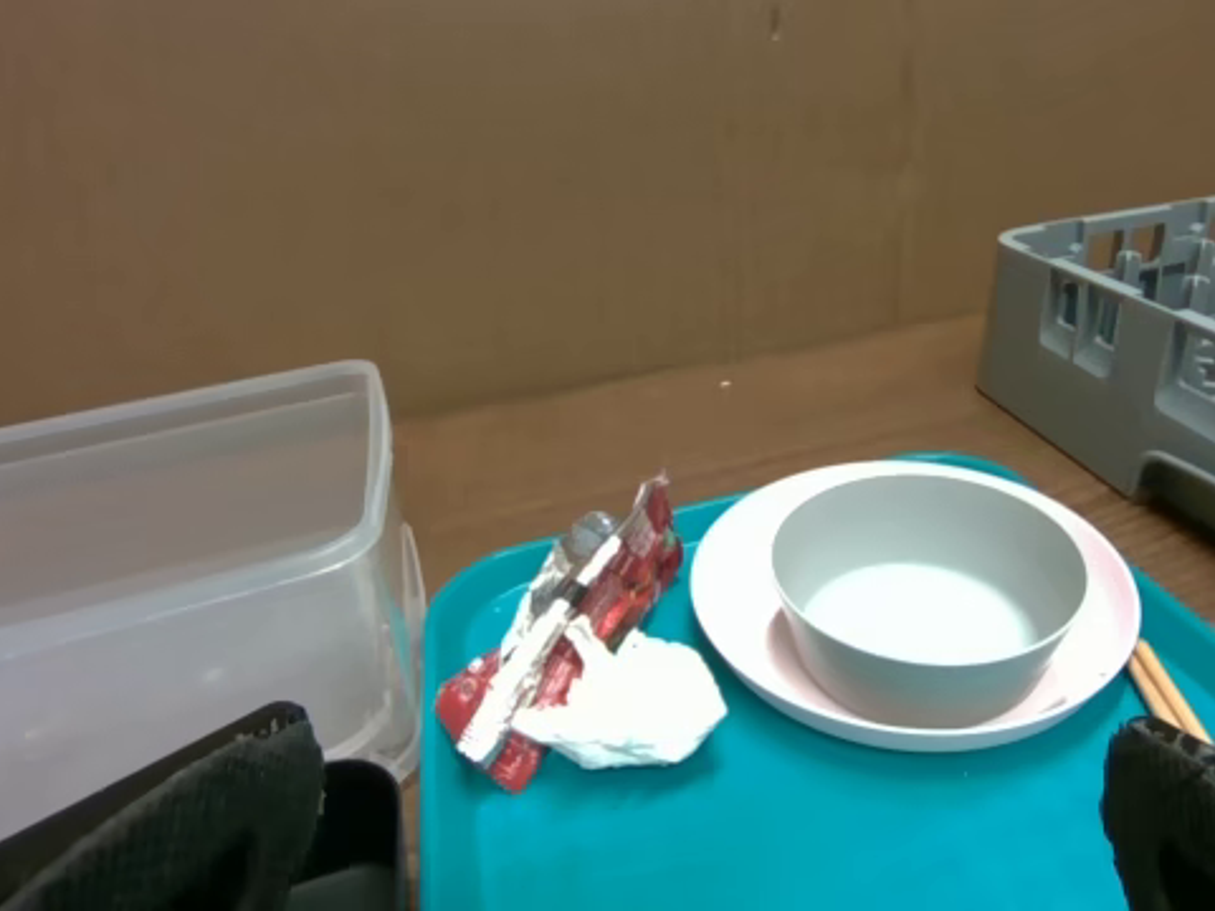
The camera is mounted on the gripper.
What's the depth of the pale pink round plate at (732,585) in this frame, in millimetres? Roughly 367 millimetres from the viewpoint.
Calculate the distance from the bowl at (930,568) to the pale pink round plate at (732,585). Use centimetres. Just about 9.1 centimetres.
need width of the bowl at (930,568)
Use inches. Roughly 4.6 inches.
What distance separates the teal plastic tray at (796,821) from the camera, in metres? I'd estimate 0.279 metres.
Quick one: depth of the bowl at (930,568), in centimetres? I'd say 37.6 centimetres.
